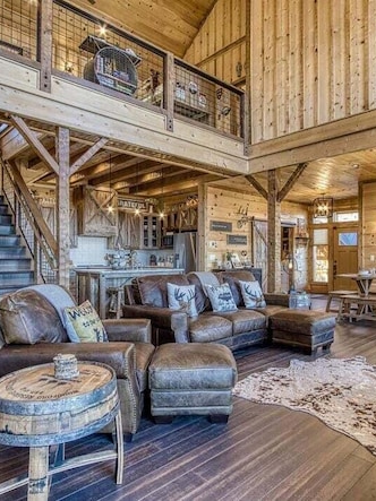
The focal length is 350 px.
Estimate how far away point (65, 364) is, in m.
1.77
